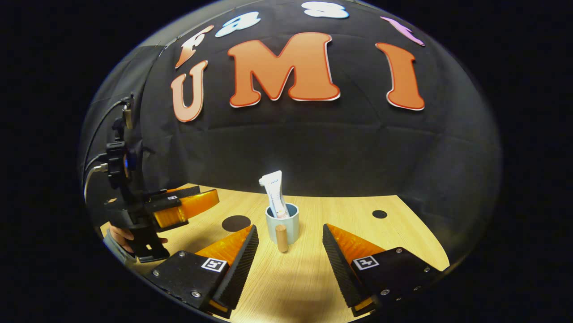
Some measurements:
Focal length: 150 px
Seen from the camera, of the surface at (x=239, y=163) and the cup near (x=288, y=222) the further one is the surface at (x=239, y=163).
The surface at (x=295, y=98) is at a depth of 39.7 cm.
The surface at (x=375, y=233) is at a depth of 28.1 cm.
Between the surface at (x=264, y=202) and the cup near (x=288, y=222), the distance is 25.8 cm.
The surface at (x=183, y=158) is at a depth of 64.2 cm.
